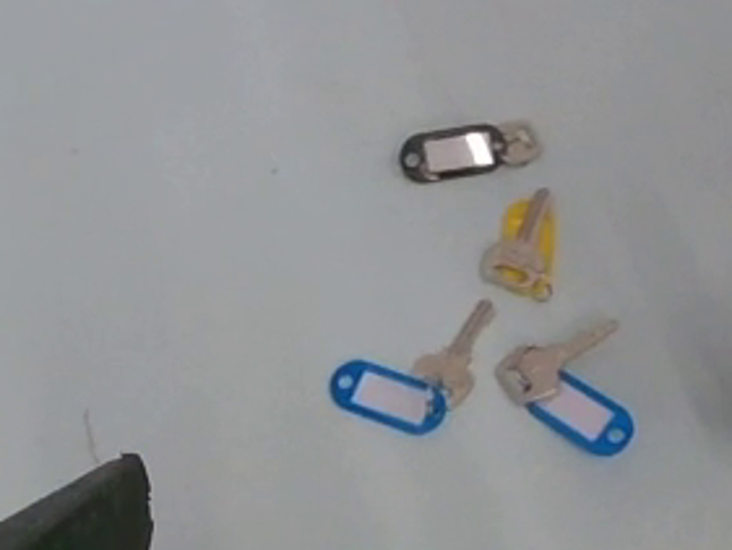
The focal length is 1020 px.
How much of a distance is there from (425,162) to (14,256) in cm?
18.4

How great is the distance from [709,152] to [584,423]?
155mm

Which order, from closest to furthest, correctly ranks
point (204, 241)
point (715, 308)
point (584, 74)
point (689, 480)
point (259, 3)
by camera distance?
point (689, 480) < point (715, 308) < point (204, 241) < point (584, 74) < point (259, 3)

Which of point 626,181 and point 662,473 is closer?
point 662,473

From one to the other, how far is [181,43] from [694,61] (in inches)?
9.85

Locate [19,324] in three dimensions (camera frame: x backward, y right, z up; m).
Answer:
(-0.437, -0.144, -0.021)

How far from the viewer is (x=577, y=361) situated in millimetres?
411

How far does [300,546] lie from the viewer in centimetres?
37.8

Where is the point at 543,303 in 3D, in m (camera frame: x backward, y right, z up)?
(-0.427, 0.075, -0.012)

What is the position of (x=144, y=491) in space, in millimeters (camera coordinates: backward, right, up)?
(-151, -33, -32)

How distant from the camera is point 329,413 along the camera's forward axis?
40.6cm

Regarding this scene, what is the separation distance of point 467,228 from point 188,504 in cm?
16.7

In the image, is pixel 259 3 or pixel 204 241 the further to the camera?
pixel 259 3

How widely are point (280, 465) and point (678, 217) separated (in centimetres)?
20.5

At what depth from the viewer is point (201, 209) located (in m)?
0.463

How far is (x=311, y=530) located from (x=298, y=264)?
4.70 inches

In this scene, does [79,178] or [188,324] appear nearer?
[188,324]

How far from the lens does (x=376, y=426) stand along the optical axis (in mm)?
402

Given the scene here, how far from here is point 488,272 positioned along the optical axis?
0.432m

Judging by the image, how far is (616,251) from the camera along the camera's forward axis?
438 millimetres

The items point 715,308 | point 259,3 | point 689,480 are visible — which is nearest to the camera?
point 689,480

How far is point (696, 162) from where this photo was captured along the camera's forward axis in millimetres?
460

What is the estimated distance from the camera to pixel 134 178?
18.68 inches
